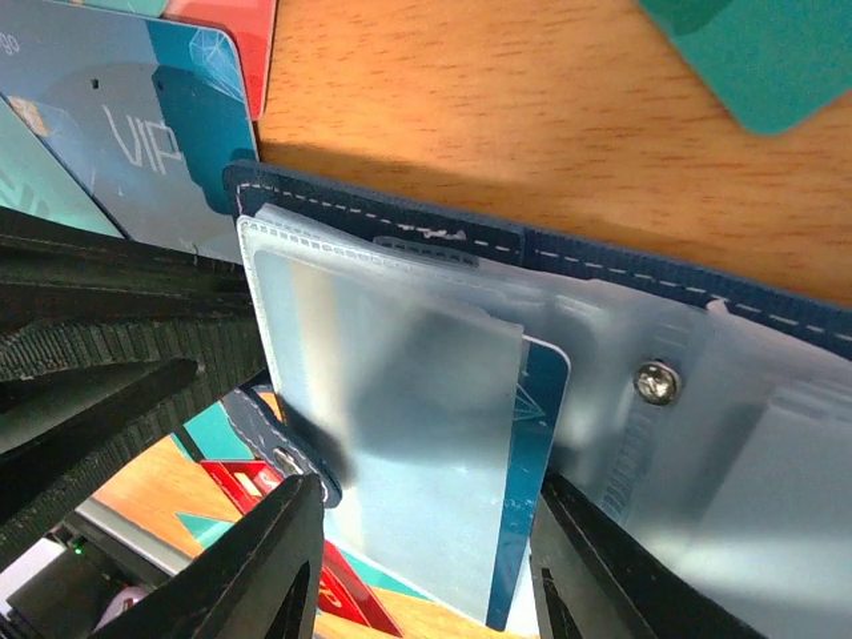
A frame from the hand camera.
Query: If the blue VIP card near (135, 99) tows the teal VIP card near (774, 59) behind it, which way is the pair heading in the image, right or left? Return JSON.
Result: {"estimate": "left"}
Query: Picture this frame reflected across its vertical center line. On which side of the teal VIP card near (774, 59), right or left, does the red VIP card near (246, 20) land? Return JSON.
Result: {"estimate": "right"}
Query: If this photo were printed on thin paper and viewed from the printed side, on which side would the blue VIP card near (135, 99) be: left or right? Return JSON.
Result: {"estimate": "left"}
